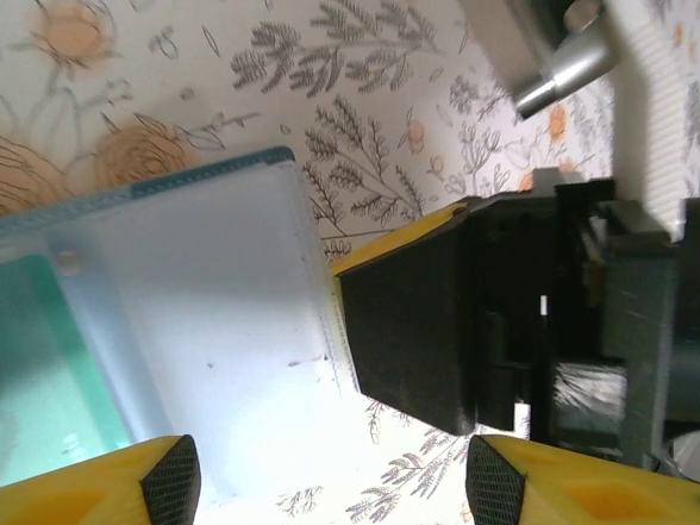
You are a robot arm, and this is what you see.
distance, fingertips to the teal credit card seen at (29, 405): 8 cm
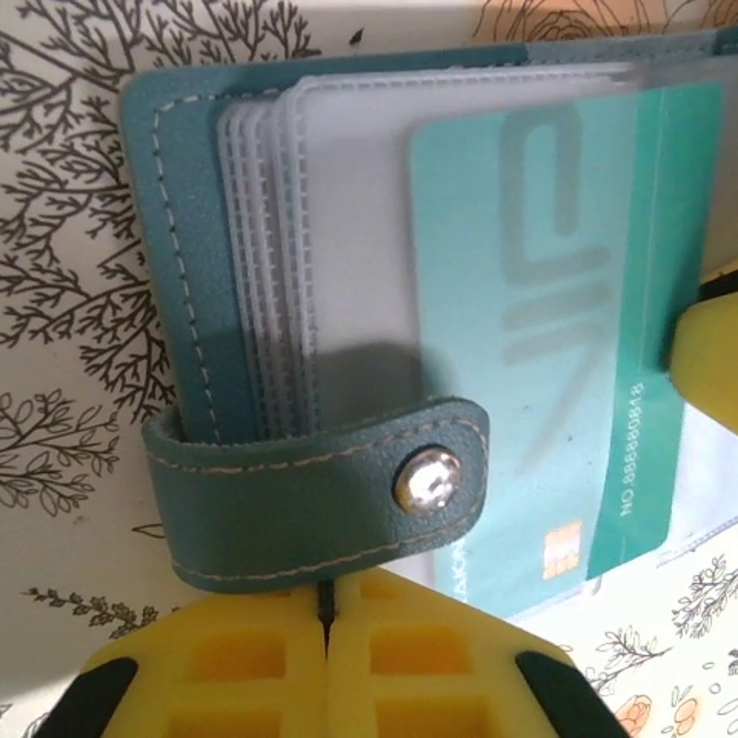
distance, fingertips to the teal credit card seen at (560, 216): 7 cm
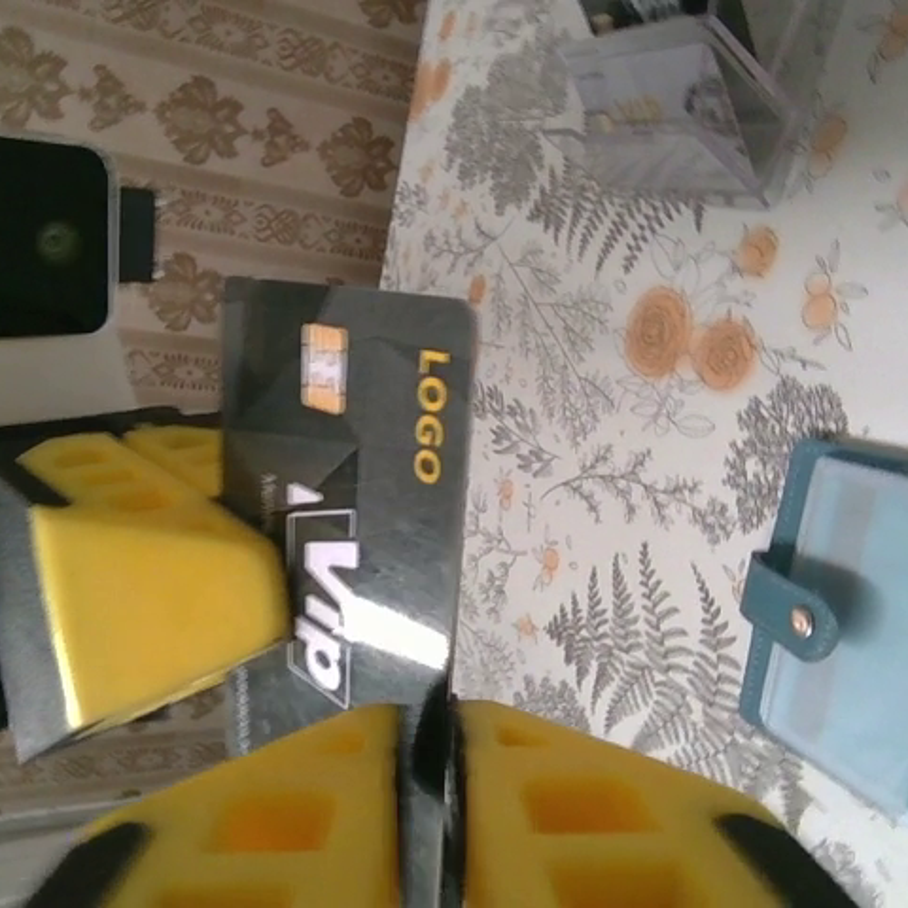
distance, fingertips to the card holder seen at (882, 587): 18 cm
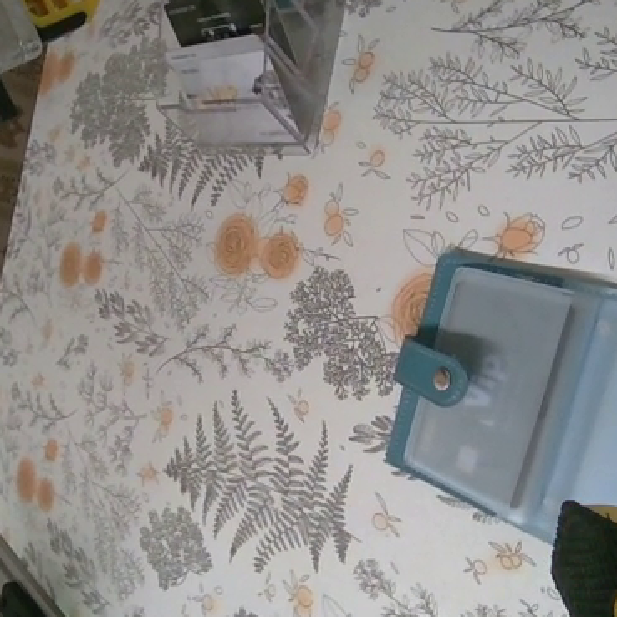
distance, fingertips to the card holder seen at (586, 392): 21 cm
